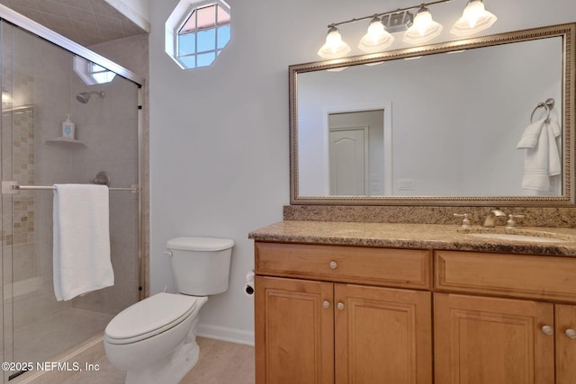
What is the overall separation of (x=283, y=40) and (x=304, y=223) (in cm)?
120

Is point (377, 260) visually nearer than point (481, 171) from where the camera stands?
Yes

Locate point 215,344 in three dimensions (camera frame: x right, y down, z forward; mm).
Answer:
(-502, 1059, 1800)

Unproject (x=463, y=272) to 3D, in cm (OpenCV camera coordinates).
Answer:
(64, 29, 94)

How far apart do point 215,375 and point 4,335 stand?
1.16m

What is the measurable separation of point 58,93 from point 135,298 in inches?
60.6

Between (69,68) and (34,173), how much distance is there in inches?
27.5

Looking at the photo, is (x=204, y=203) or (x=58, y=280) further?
(x=204, y=203)

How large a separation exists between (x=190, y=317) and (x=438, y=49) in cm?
200

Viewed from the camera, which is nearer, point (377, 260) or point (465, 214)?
point (377, 260)

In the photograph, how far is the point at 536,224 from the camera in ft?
4.21

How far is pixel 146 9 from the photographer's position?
6.40 ft

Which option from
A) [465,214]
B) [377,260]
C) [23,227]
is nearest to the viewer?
[377,260]

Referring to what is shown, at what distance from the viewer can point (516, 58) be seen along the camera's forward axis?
1.34 meters

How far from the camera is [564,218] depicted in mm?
1260

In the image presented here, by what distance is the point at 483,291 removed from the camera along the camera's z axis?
925mm

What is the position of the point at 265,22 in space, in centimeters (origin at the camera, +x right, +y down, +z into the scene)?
(-15, -113, 173)

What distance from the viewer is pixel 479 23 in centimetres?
132

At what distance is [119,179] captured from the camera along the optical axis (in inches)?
76.0

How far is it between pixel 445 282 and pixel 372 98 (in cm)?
106

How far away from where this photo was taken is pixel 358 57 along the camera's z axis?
154 centimetres

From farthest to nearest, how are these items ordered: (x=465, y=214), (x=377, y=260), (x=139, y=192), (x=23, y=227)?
(x=139, y=192), (x=23, y=227), (x=465, y=214), (x=377, y=260)

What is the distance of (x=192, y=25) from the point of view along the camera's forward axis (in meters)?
2.00
